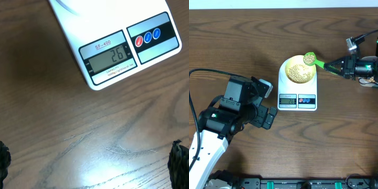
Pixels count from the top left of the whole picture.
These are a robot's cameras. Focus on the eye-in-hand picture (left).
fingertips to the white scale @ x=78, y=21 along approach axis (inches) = 7
